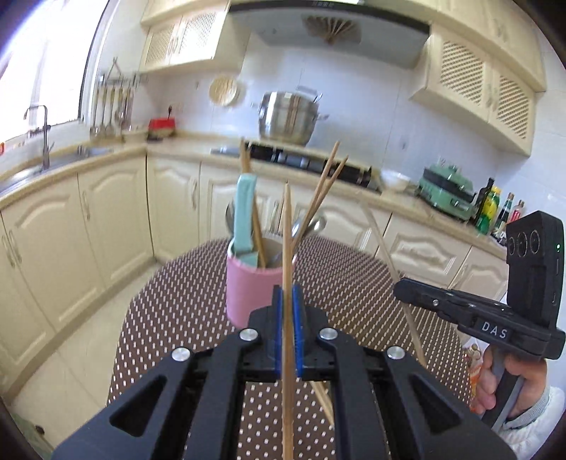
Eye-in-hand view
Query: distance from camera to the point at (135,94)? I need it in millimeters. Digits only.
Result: 1069
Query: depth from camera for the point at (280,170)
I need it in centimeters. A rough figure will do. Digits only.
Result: 78
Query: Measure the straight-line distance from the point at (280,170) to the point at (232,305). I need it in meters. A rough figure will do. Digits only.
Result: 0.62
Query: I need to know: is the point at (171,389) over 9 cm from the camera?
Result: no
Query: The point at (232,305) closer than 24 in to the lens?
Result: yes
